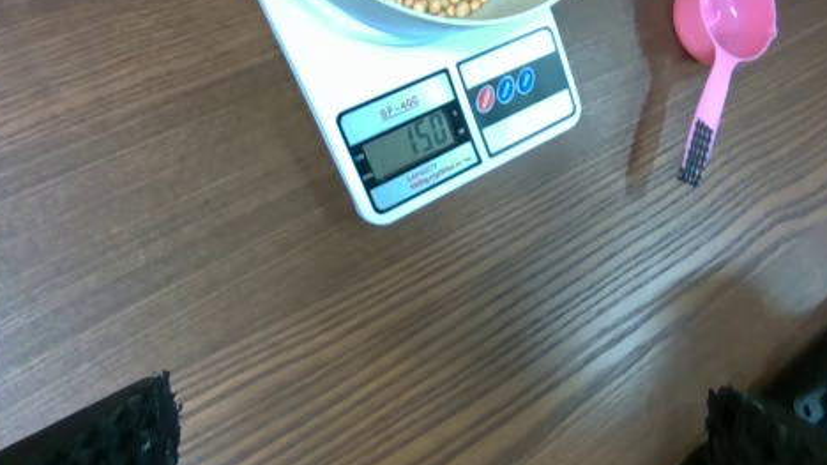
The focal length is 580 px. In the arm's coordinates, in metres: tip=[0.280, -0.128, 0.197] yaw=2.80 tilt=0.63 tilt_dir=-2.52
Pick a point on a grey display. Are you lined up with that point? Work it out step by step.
Grey display: at (409, 137)
Where the gripper would land if lowered straight down: (294, 293)
Offset right in the image ≈ 0.054 m
Offset up in the image ≈ 0.082 m
Image right, in the arm's axes = (cos(yaw), sin(yaw)) = (cos(2.80), sin(2.80)) = (-0.942, 0.335)
Image up, in the arm's axes = (-sin(yaw), cos(yaw)) = (-0.335, -0.942)
Move = offset right · image right + offset up · image up = 0.054 · (-0.942, 0.335) + 0.082 · (-0.335, -0.942) = (-0.078, -0.059) m
Target = tip + move = (0.280, -0.128) + (-0.078, -0.059) = (0.202, -0.187) m
Distance to move = √((-0.078)² + (-0.059)²) = 0.098 m
Lined up (within 0.02 m)? 0.098 ≥ 0.02, so no
